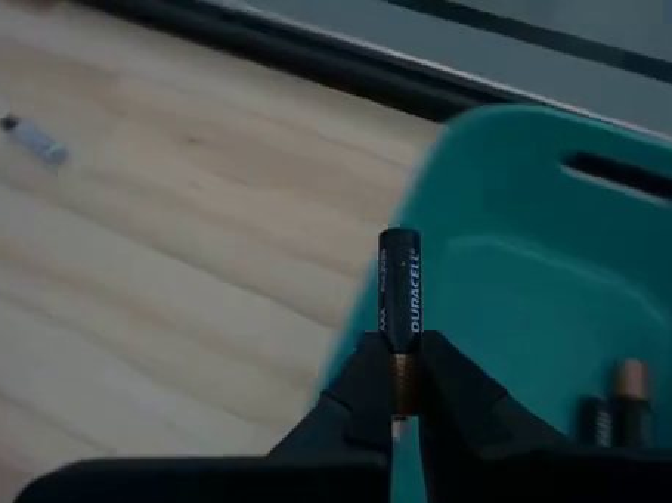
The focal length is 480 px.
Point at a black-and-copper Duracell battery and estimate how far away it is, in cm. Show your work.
Location: (398, 244)
Edges: (400, 229), (400, 419)
Size in the image = 419 - 229 = 190 px
Actual size ≈ 4.0 cm
Distance = focal length * actual size / size in the image = 480 * 4.0 / 190 = 10.1 cm
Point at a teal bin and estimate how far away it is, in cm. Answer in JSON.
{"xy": [618, 248], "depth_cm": 21.7}
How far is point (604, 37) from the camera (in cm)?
29.1
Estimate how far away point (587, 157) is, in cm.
18.7
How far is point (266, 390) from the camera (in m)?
0.222
